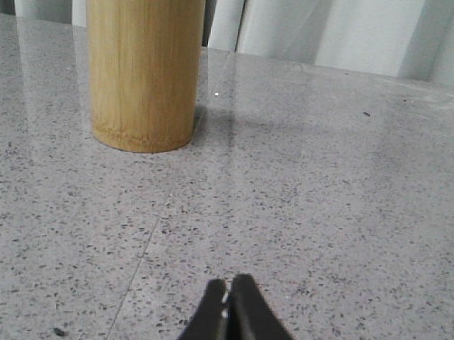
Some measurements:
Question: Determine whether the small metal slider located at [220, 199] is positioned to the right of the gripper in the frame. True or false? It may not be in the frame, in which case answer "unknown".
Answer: unknown

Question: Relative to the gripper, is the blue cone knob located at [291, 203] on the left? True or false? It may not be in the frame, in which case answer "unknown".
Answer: unknown

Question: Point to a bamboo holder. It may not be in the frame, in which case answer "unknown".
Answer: [145, 64]

